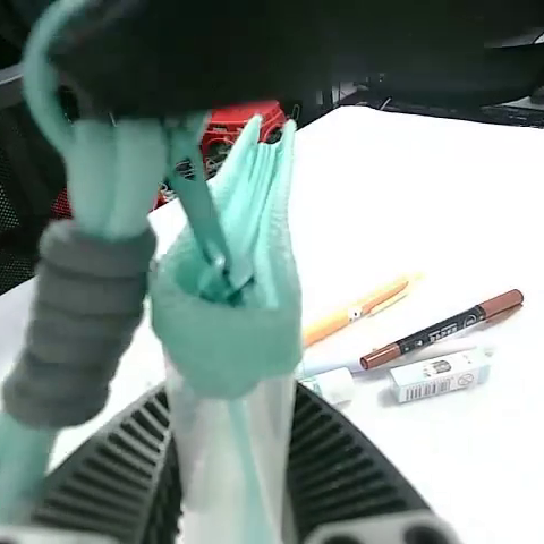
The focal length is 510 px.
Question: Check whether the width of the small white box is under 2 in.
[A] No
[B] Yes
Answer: [B]

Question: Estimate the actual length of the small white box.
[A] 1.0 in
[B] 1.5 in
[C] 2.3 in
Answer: [C]

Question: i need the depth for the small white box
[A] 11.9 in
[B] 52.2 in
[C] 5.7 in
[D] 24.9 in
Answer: [A]

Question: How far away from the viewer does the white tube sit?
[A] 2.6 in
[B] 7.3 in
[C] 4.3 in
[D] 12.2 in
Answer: [D]

